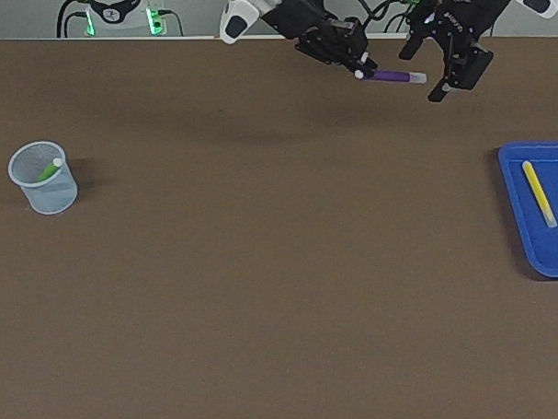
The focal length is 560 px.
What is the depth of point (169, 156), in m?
1.06
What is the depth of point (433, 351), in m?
0.86
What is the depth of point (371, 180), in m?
1.04
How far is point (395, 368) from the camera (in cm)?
84.5
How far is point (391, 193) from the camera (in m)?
1.02
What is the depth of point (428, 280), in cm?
92.3
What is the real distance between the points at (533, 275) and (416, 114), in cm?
37.5
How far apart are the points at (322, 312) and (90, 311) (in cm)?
36.4
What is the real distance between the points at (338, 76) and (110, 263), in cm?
58.0
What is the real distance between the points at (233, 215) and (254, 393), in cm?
29.6
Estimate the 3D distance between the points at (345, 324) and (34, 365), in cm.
47.0
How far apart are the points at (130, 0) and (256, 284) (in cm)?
74.0
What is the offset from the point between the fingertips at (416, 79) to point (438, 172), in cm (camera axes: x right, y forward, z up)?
9.0, 23.0, -14.5
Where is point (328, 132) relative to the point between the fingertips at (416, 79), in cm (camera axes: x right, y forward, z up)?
-11.0, 28.1, -6.8
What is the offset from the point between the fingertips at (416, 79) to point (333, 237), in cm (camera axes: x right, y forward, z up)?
-11.1, 14.9, -25.2
